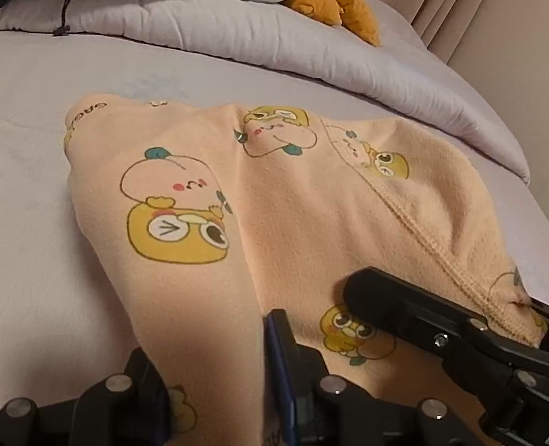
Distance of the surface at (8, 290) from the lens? ~14.6 cm
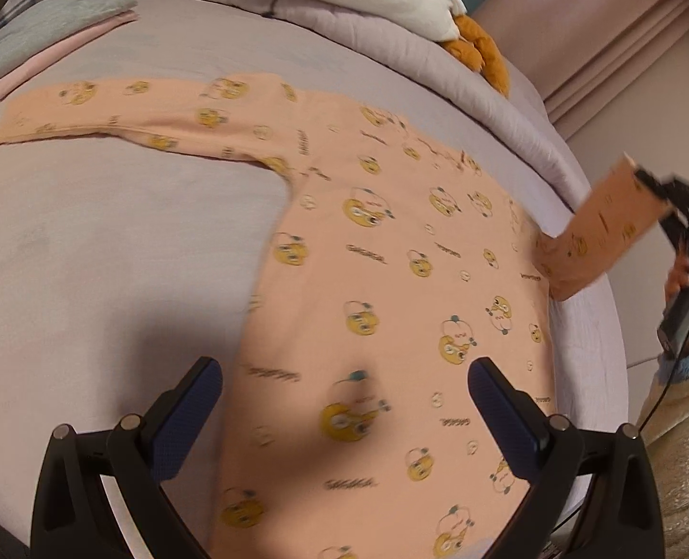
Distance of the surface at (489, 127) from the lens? ~51.5 cm
